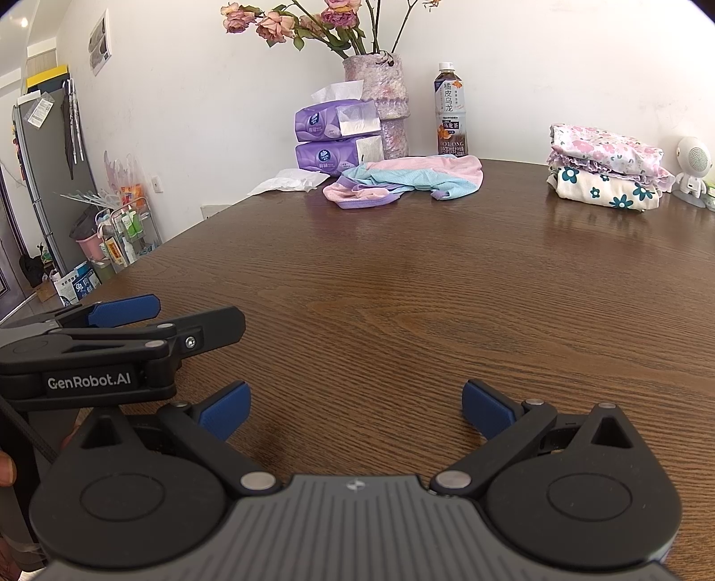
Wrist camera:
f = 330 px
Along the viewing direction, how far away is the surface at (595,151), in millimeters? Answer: 316 millimeters
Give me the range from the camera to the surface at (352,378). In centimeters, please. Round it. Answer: 18 centimeters
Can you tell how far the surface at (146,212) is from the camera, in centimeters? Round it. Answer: 150 centimeters
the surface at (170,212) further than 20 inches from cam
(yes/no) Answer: yes
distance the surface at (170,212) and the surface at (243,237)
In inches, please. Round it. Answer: 55 inches
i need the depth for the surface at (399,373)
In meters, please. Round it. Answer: 0.18 meters
